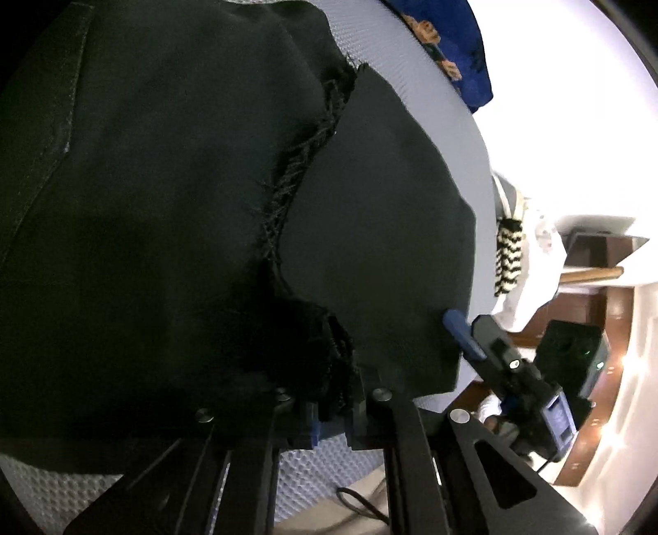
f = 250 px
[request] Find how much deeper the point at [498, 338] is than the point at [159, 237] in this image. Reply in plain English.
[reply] Just about 55 mm.
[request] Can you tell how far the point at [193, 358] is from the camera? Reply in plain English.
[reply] I'd say 82 mm.
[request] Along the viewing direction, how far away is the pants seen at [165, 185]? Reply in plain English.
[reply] 74 mm.
